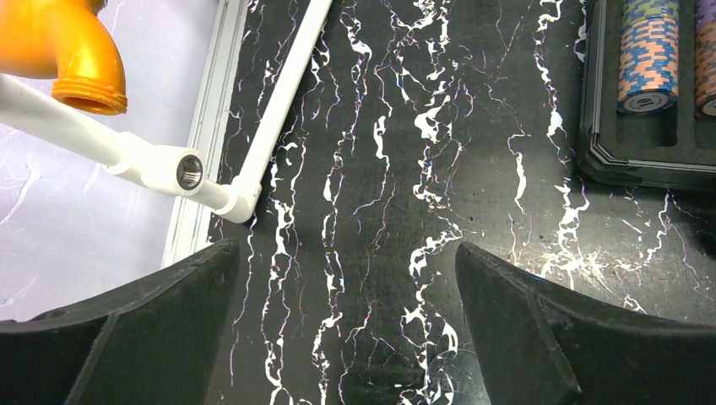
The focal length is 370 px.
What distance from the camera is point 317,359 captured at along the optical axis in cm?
35.7

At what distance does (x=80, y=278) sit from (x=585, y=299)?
1.507 ft

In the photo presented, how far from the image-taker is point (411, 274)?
0.356 meters

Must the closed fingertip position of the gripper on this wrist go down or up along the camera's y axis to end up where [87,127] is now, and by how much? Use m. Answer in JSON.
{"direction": "up", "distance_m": 0.067}

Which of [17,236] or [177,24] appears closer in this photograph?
[17,236]

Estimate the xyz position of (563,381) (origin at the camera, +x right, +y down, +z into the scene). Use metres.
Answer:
(0.044, 0.036, 0.075)

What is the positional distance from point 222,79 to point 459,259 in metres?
0.480

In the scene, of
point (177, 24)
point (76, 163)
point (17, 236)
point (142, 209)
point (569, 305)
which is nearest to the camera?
point (569, 305)

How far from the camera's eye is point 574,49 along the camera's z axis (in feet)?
1.235

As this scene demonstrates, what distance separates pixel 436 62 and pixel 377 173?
14.9cm

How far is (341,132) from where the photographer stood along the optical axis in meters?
0.425

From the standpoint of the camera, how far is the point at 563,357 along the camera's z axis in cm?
7.5

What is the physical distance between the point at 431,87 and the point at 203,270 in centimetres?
35.9

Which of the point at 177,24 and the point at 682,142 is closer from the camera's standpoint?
the point at 682,142

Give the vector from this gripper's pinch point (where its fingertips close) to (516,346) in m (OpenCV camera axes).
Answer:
(0.046, 0.019, -0.053)

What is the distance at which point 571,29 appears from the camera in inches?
15.11

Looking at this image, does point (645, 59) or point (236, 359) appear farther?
point (236, 359)

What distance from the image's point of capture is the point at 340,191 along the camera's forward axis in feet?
1.322

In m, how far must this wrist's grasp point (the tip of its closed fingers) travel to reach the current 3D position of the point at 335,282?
0.233

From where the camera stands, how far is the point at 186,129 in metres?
0.525

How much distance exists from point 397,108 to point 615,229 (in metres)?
0.244

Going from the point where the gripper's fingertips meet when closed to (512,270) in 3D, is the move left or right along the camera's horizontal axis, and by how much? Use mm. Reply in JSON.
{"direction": "right", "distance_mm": 50}

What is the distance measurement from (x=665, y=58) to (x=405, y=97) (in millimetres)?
227

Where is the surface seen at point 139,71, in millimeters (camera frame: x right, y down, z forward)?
(-271, -173, 463)

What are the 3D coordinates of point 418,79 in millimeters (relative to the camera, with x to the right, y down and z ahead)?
(77, -145, 417)

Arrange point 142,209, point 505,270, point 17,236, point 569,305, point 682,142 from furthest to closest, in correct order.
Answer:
point 142,209
point 17,236
point 682,142
point 505,270
point 569,305

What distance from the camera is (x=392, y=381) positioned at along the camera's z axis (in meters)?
0.332
